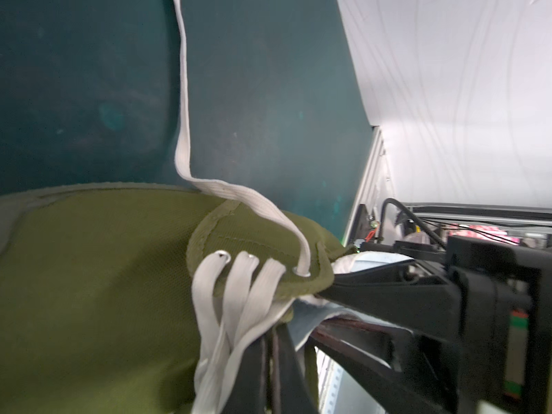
Prompt: Depth of the point at (480, 84) from the viewer? In mm, please. Reply in plain English.
Response: From the lens, the point at (480, 84) is about 417 mm away.

Prompt: Estimate the real-world distance between the point at (387, 158) and the point at (118, 163). In mm, please. Reply in plain English.
Response: The distance from the point at (387, 158) to the point at (118, 163) is 609 mm.

Prompt: Between the point at (36, 192) and the point at (246, 125), which is nearer the lens? Reply in plain English.
Response: The point at (246, 125) and the point at (36, 192) differ in depth, and the closer of them is the point at (36, 192).

Prompt: From the camera's point of view, which is nearer: the point at (118, 163) or the point at (426, 171)? Reply in plain English.
Response: Checking the point at (118, 163) against the point at (426, 171), the one with less depth is the point at (118, 163).

Prompt: How far back from the lens is the point at (387, 158)? In mm, please. Reply in plain English.
Response: Seen from the camera, the point at (387, 158) lies at a depth of 602 mm.

